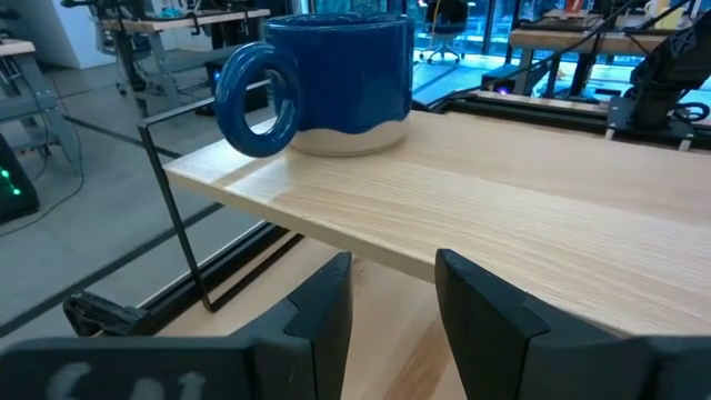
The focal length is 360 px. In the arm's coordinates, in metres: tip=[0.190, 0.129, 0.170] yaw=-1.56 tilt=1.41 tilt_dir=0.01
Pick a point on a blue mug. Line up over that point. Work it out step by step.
Blue mug: at (334, 78)
Going straight down, the gripper lands at: (390, 353)
Offset right in the image ≈ -0.025 m
Offset up in the image ≈ 0.150 m
Image right, in the arm's axes = (cos(yaw), sin(yaw)) = (cos(-1.56), sin(-1.56)) = (0.011, -1.000)
Image up, in the arm's axes = (-sin(yaw), cos(yaw)) = (1.000, 0.011)
Move = offset right × image right + offset up × image up = -0.025 × (0.011, -1.000) + 0.150 × (1.000, 0.011) = (0.150, 0.027) m
Target = tip + move = (0.190, 0.129) + (0.150, 0.027) = (0.340, 0.156) m
Distance to move = √(0.150² + 0.027²) = 0.152 m
Lined up to begin with (within 0.02 m)? 0.152 ≥ 0.02, so no
